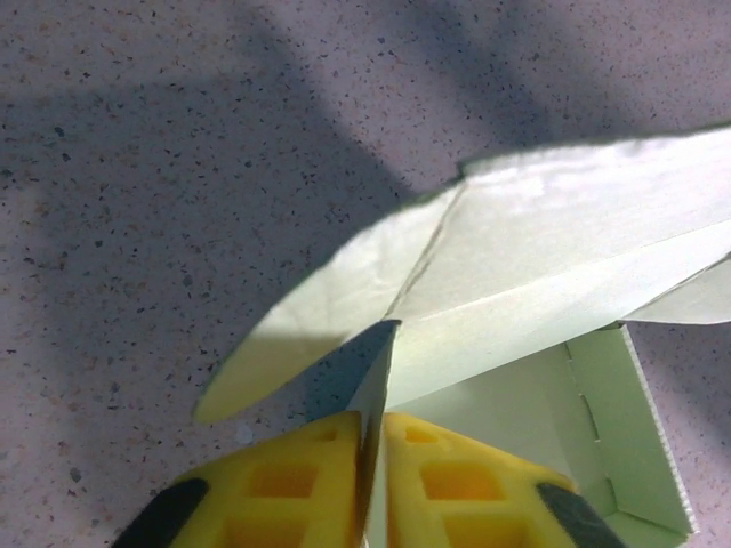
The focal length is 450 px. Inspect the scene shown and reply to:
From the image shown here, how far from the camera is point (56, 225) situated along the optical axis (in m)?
0.184

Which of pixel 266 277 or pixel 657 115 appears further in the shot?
pixel 657 115

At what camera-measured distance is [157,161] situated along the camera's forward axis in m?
0.201

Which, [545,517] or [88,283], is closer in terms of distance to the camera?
[545,517]

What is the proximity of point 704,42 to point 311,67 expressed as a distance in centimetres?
32.7

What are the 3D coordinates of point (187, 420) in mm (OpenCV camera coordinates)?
(-74, 62, 185)

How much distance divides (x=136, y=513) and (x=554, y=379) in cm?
20.7

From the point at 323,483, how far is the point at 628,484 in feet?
0.748

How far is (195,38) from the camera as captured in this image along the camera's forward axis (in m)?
0.218

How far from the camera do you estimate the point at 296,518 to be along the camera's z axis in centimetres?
5.5

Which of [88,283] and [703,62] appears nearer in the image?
[88,283]

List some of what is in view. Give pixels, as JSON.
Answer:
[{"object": "paper box", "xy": [548, 251]}]

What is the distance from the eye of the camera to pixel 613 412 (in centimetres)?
22.5

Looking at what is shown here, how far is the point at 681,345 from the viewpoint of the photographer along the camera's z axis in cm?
28.1

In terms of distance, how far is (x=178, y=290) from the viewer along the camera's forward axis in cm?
19.4

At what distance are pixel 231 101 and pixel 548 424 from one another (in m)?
0.231

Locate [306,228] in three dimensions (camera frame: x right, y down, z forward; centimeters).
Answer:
(-2.9, -2.2, 21.7)

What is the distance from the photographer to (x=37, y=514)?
0.164m
